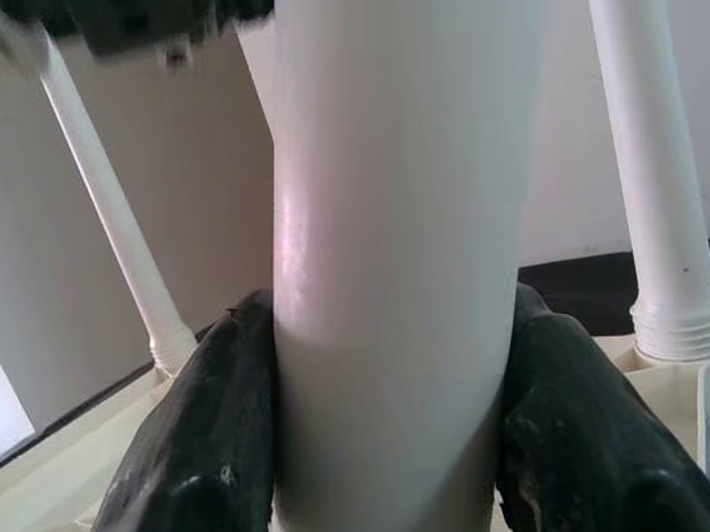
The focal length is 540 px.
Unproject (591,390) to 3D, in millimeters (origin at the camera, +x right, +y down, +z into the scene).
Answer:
(27, 14, 63)

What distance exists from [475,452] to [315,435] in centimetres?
2.1

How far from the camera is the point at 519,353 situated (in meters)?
0.072

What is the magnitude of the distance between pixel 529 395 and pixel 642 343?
0.714ft

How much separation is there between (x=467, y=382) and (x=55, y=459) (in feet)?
1.386

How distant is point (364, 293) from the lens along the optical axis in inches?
2.55

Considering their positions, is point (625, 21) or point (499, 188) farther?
point (625, 21)

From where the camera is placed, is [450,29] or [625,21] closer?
[450,29]

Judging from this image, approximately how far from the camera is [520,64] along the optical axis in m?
0.065

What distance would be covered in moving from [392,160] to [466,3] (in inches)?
0.76

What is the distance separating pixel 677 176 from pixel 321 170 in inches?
8.48

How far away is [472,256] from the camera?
0.066 m

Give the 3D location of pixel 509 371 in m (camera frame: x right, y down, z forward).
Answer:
(0.021, 0.014, 0.073)

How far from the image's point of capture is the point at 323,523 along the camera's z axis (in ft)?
0.235

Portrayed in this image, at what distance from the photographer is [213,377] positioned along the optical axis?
6.5 centimetres

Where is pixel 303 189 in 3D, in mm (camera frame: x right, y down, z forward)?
(-7, -10, 68)

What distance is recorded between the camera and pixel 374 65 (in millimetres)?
62

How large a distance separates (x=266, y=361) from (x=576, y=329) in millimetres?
42

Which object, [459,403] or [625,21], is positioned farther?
[625,21]

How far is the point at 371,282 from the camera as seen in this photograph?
0.064m

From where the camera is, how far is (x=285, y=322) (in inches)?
2.83
